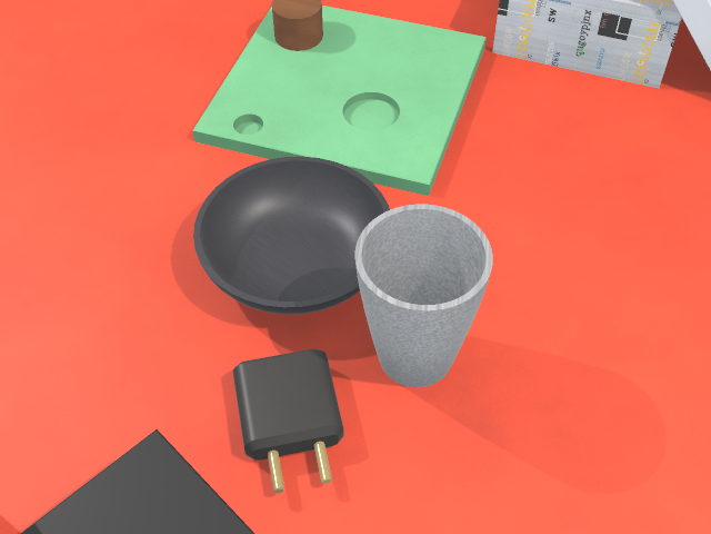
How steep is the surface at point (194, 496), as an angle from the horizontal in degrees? about 0 deg
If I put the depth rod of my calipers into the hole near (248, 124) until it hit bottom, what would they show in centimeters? about 0.6 cm
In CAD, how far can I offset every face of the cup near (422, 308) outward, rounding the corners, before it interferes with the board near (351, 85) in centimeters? about 7.8 cm
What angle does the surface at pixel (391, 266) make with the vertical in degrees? about 8 deg
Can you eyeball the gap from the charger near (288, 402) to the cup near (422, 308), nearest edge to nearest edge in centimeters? about 2.1 cm
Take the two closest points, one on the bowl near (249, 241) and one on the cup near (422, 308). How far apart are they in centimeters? about 1.1 cm
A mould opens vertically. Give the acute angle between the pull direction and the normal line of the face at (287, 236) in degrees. about 0 deg
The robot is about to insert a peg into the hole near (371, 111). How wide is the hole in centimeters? about 3.1 cm
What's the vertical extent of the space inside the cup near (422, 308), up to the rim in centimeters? about 6.8 cm
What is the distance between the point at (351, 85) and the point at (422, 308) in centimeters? about 20.9 cm
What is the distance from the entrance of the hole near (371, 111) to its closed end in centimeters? about 0.5 cm
